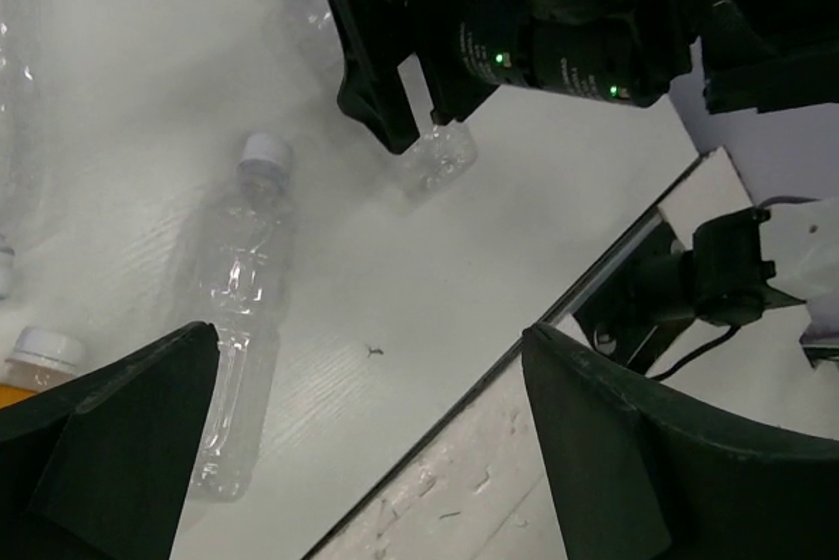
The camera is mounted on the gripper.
the bottle at <233, 278> L/R of the gripper ... left
remaining stroke from fingertips to the bottle at <233, 278> ... 0.135 meters
